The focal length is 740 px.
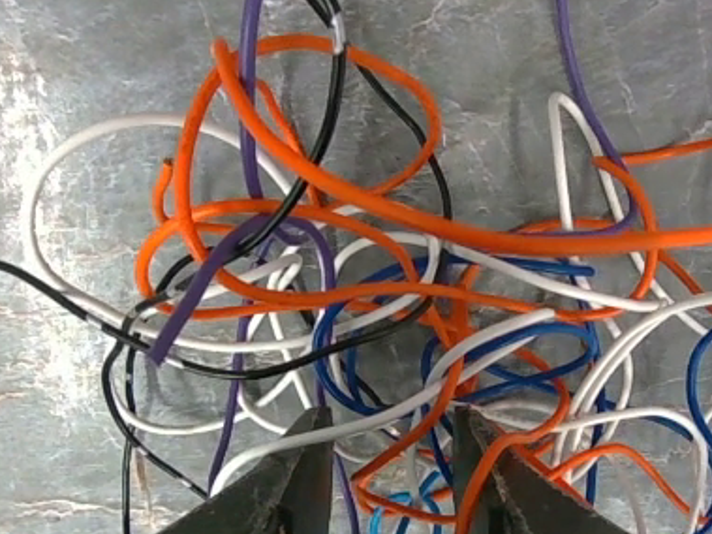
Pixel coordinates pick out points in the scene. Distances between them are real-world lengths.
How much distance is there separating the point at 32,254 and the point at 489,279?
93mm

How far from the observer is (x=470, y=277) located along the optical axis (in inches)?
6.03

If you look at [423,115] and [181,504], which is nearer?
[423,115]

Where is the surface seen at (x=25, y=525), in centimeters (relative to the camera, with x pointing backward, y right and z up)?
(-16.9, -7.7, -6.0)

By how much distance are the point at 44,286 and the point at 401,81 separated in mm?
83

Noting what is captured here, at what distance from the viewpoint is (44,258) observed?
0.152m

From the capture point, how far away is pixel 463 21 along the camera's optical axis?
0.472 ft

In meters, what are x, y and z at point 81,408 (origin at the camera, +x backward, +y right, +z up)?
(-0.162, -0.060, -0.031)

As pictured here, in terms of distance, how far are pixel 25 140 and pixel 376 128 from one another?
6.7 centimetres

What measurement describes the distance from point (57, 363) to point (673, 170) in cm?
13.7

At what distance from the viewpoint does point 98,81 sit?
0.470 feet

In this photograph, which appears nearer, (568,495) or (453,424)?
(568,495)

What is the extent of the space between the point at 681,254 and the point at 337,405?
8.4 centimetres

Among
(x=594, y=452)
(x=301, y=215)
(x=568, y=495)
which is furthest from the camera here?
(x=594, y=452)

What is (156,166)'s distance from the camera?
0.148 metres

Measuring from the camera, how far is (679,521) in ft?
0.589

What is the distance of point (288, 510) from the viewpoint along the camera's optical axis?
107 millimetres

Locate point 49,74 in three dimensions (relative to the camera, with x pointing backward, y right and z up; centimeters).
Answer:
(-14.3, -5.6, 3.5)

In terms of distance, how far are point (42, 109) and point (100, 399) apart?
0.061 meters

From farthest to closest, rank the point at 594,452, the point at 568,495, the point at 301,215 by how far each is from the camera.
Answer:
the point at 594,452 > the point at 301,215 > the point at 568,495

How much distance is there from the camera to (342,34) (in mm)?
143

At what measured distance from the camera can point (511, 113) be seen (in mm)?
149
